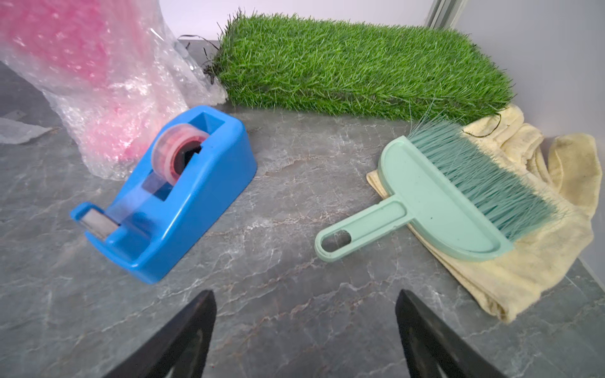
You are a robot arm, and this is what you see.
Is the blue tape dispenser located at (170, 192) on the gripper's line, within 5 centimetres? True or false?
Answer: False
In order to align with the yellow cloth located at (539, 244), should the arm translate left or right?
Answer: The answer is right.
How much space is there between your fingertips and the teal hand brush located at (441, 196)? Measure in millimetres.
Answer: Looks like 149 millimetres.
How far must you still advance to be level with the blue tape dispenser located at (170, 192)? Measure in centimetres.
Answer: Around 5.7 centimetres to go.
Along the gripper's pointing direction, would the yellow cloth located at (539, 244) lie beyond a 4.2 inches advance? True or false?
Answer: False
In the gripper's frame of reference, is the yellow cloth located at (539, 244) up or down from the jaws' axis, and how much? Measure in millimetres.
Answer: It's 24 millimetres down.
